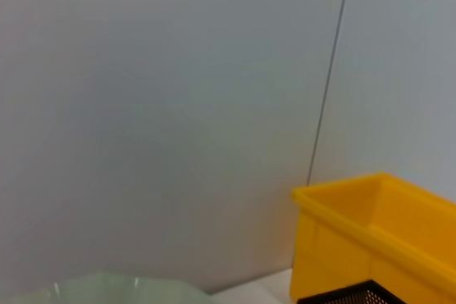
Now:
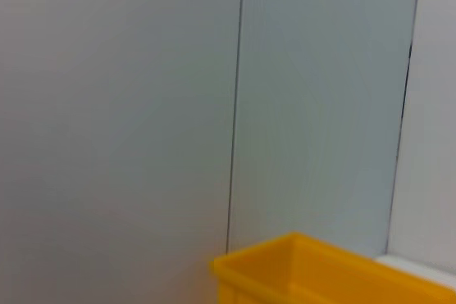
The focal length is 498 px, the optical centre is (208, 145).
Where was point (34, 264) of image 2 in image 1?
[122, 167]
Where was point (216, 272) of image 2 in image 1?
[298, 200]
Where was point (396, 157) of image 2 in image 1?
out of view
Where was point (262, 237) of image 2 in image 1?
[346, 173]
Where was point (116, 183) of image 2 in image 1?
[208, 97]
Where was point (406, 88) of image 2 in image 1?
out of view
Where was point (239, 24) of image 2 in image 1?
out of view
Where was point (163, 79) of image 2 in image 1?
out of view
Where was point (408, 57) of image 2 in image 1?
out of view
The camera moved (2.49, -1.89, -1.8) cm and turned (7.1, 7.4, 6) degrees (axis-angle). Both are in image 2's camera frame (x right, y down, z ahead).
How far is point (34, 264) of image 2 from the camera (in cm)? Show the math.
In image 1: (122, 167)
Lens distortion: small
Corrected for the turn = (122, 167) rotated by (-7.1, -7.4, -6) degrees = (58, 244)
Shift in x = 58 - 34 = 24 px
Pixels from centre = 58 - 208 = -150 px
Depth = (focal length * move right - pixels from centre * move ahead) / shift = (498 * 2.49 - (-150) * (-1.8)) / 24 = (1240.02 - 270) / 24 = 970.02 / 24 = 40.4 cm
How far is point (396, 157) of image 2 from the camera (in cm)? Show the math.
In image 1: out of view, so can't triangulate
Estimated depth ~ 83.1 cm
